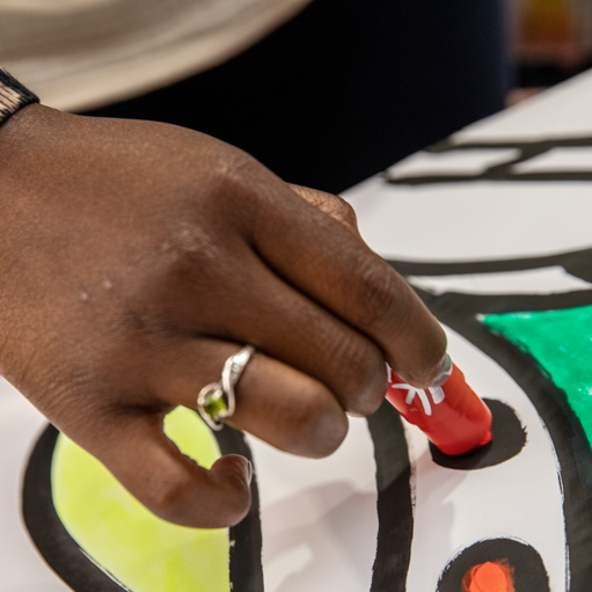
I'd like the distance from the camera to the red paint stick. Approximately 298 millimeters
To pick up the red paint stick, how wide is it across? Approximately 20 millimeters
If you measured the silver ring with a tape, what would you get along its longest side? Approximately 20 millimeters
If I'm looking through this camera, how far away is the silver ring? Approximately 248 millimeters
